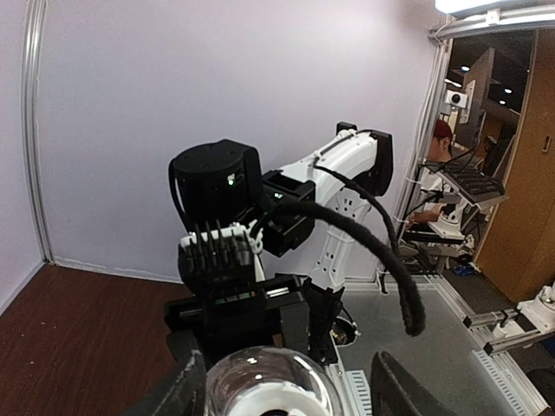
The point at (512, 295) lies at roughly 206 centimetres from the camera.
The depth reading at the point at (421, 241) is 124 centimetres.
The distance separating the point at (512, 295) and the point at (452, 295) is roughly 204 centimetres.
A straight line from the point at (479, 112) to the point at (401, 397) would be 62 centimetres long.
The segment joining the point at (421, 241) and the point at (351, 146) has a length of 101 centimetres.
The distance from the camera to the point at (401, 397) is 6 centimetres.
